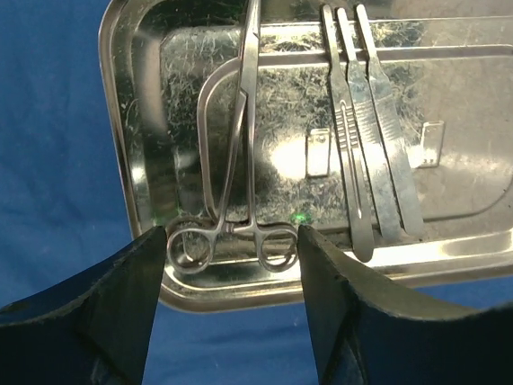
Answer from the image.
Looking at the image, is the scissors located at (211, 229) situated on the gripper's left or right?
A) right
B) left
B

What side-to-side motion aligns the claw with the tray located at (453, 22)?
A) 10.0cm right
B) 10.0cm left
A

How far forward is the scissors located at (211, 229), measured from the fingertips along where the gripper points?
1.7cm

